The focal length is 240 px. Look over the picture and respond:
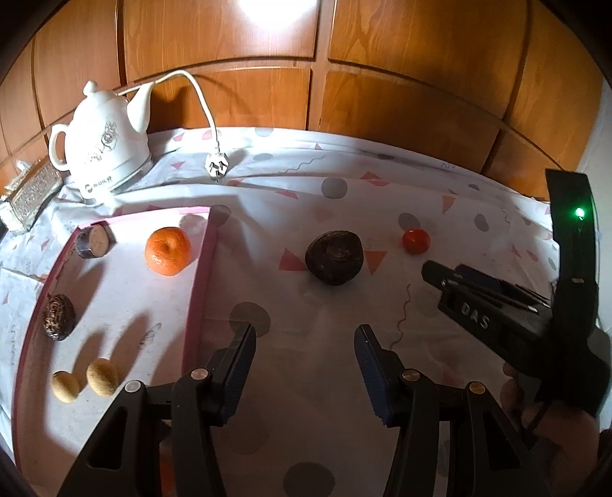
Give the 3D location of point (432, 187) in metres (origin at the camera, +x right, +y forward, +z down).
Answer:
(0.207, 0.323, -0.128)

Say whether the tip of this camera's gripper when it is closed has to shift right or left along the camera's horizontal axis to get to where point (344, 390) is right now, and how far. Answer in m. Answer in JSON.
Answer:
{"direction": "right", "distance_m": 0.026}

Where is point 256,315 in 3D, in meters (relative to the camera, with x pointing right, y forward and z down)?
(-0.034, 0.165, 0.035)

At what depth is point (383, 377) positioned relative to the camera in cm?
7.5

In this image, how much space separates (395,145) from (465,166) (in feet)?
0.554

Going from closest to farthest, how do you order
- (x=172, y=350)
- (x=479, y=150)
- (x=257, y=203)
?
(x=172, y=350)
(x=257, y=203)
(x=479, y=150)

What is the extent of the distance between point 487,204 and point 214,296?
397 mm

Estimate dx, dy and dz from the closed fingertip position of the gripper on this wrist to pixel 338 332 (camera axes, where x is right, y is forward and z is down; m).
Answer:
(0.025, 0.033, 0.013)

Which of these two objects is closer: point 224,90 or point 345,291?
point 345,291

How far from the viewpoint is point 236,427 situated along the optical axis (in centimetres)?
11.3

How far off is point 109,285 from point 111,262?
0.102 feet

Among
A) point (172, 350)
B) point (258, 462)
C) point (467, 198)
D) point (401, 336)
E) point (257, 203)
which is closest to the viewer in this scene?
point (258, 462)

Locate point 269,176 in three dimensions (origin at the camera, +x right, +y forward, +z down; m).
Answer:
(-0.045, 0.288, -0.117)

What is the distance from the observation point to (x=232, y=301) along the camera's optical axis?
0.169 meters

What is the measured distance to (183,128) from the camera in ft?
1.087

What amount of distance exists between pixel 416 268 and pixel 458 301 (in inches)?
4.58

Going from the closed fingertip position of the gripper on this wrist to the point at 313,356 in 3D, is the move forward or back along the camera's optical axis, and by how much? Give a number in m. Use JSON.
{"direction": "forward", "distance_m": 0.019}

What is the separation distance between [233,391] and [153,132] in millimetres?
490

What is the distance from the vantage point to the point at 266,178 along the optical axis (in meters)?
0.270

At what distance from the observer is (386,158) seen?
363 mm

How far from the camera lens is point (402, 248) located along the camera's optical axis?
0.234m

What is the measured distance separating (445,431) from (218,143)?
38.3cm

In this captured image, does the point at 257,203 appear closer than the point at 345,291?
No

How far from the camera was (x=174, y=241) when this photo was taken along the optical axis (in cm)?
16.2

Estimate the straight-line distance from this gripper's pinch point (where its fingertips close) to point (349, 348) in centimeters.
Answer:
4.8

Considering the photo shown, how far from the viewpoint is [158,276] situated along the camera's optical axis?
17.4 cm
